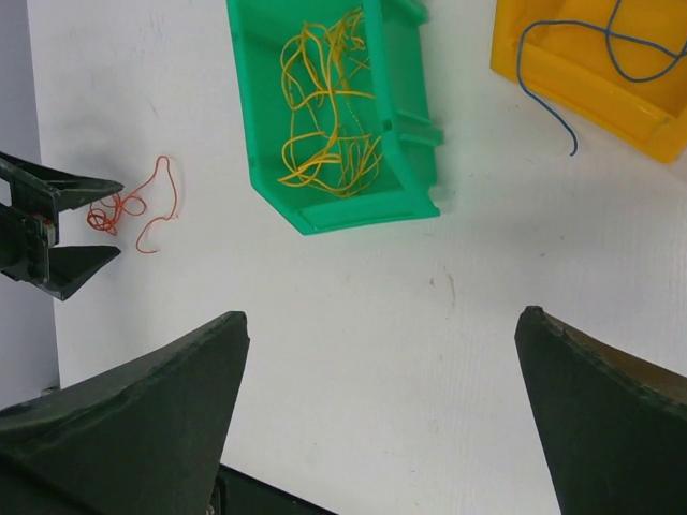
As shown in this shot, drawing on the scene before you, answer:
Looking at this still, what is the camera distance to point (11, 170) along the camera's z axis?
1.484ft

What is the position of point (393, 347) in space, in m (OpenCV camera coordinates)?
(0.041, 0.074, 0.380)

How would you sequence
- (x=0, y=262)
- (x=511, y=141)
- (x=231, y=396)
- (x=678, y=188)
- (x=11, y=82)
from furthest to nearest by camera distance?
(x=11, y=82) → (x=0, y=262) → (x=511, y=141) → (x=678, y=188) → (x=231, y=396)

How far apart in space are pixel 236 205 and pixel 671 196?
363 millimetres

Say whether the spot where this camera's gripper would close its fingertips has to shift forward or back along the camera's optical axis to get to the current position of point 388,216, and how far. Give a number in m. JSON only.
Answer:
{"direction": "forward", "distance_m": 0.183}

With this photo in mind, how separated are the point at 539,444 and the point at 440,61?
0.940 feet

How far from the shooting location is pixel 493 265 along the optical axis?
0.324 m

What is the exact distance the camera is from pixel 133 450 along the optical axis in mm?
85

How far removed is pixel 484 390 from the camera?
338mm

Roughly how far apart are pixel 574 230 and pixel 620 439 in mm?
239

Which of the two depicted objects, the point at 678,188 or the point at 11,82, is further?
the point at 11,82

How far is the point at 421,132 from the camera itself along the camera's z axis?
30.0cm

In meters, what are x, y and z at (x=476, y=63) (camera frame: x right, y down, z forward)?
(0.092, -0.136, 0.315)

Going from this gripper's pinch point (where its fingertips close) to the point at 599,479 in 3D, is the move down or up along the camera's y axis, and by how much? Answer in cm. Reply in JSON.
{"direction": "down", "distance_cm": 2.8}

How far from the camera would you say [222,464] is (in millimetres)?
522

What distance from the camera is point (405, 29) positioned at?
0.311 metres

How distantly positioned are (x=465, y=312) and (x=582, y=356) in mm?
249

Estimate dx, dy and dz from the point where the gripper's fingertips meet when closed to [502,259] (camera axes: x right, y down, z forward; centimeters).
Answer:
(10.2, -1.7, 17.0)

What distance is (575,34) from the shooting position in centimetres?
27.5

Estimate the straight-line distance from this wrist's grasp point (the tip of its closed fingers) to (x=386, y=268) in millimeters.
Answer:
228

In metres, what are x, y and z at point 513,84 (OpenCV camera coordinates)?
(0.115, -0.118, 0.302)

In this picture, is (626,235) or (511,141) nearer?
(626,235)

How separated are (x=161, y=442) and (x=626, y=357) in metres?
0.097

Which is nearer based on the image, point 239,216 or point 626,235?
point 626,235

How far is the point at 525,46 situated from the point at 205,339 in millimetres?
240

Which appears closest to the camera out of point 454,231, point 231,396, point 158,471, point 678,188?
point 158,471

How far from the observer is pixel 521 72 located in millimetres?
265
